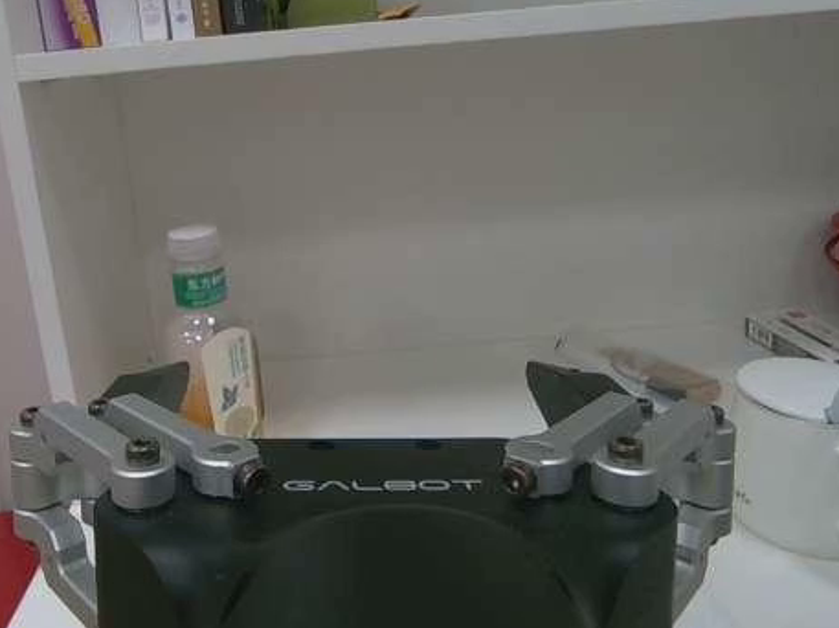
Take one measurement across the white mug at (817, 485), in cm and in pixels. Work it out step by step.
True span ~ 12.4 cm
Edge pixels: (809, 358), (822, 558)
Apparent span = sqrt((822 - 809)**2 + (558 - 358)**2) = 200 px
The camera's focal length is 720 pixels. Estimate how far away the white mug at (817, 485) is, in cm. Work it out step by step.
Distance from the camera = focal length * true span / apparent span = 720 * 12.4 / 200 = 44.6 cm
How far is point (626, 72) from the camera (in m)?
0.723
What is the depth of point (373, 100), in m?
0.729
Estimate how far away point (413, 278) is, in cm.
77.3
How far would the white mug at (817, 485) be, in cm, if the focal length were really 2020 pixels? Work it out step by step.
Distance from the camera = focal length * true span / apparent span = 2020 * 12.4 / 200 = 125.2 cm
